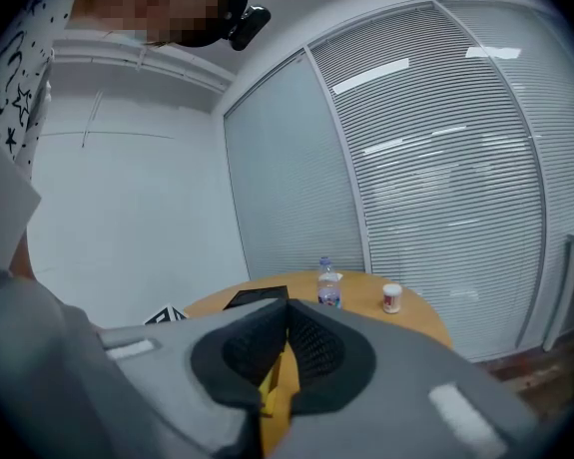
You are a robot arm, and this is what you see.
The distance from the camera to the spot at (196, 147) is 133.8 cm.
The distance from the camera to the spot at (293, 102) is 88.2 cm.
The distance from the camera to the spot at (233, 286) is 87.8 cm.
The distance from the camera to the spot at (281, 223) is 111.3 cm.
